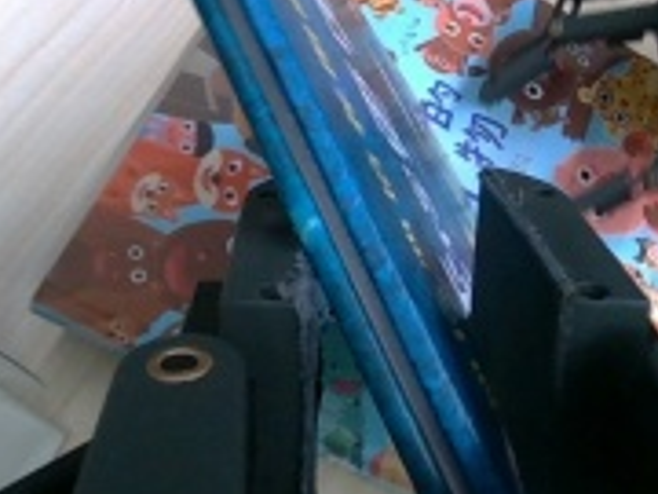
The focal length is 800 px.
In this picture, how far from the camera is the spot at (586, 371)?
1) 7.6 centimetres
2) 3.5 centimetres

1

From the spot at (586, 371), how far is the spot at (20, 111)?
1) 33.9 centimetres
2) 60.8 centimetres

1

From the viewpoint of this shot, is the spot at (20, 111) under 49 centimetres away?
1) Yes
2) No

1

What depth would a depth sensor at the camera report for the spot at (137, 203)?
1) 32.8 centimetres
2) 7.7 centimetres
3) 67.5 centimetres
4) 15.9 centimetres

1

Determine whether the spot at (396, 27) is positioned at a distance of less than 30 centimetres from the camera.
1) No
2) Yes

1

